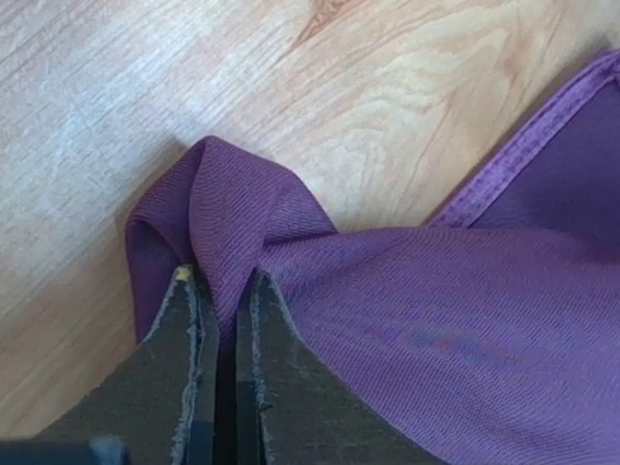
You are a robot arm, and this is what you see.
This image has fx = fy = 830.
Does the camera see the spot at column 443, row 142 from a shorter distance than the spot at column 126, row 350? No.
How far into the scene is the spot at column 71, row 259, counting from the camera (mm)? Approximately 149 millimetres.
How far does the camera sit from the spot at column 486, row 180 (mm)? Roughly 198 millimetres.
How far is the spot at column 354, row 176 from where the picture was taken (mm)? Somewhere near 180 millimetres.
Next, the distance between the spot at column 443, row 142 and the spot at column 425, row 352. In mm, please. They're about 53 millimetres apart.
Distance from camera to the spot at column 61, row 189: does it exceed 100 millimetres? Yes.
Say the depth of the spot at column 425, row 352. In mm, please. It's roughly 164 millimetres from the lens.
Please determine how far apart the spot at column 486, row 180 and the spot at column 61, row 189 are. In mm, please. Approximately 100 millimetres.
